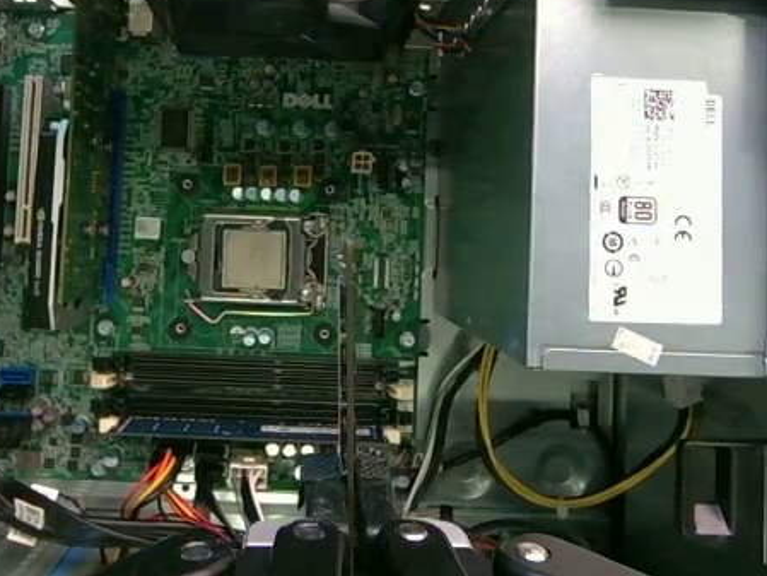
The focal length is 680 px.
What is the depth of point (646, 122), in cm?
21.6
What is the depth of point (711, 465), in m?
0.215
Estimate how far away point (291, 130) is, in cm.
35.7
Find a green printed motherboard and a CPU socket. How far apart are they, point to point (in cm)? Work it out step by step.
Green printed motherboard: pixel (164, 202), depth ≈ 35.5 cm
CPU socket: pixel (257, 260), depth ≈ 34.9 cm
Offset in the image plane ≈ 5.7 cm
Depth offset = 35.5 − 34.9 = 0.6 cm
Distance = √(offset in the image plane² + depth offset²) = √(5.7² + 0.6²) = 5.7 cm
